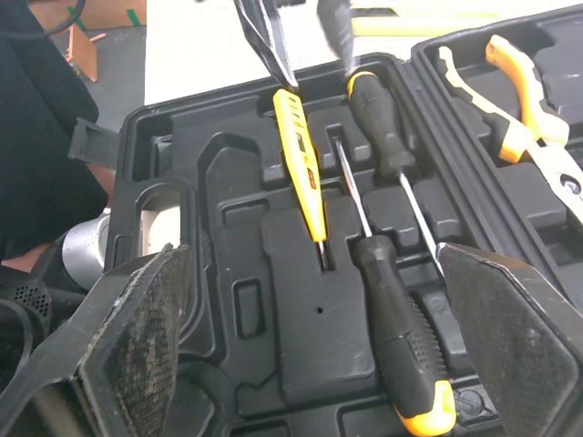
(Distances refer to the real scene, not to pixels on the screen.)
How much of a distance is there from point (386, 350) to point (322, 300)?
3.4cm

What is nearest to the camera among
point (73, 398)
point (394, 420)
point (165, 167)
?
point (73, 398)

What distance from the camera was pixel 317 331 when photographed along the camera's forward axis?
6.17 inches

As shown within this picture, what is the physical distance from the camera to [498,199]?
0.170 meters

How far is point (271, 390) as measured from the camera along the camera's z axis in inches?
5.97

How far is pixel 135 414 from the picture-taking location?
0.062m

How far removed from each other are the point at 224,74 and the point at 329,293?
0.685ft

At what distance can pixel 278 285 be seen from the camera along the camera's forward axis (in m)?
0.171

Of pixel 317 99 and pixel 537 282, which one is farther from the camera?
pixel 317 99

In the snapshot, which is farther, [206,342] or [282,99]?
[282,99]

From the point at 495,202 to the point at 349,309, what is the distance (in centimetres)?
8.7

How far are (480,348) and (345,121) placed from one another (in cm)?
16.6

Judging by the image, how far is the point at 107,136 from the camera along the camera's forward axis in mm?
224

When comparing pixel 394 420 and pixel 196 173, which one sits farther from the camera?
pixel 196 173

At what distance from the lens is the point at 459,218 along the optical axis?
0.173m

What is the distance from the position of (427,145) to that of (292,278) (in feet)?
0.338

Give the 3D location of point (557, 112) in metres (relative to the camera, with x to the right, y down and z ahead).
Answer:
(0.149, -0.060, 0.198)

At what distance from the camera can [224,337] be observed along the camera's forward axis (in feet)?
0.544

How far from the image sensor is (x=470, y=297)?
0.085 metres

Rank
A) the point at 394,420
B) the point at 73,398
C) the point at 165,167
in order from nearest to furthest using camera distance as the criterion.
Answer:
the point at 73,398 < the point at 394,420 < the point at 165,167

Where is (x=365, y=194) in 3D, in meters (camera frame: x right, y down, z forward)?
(0.040, -0.014, 0.191)

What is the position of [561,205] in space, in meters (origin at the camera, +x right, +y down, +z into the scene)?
(0.130, -0.007, 0.170)

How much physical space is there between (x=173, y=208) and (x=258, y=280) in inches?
2.96
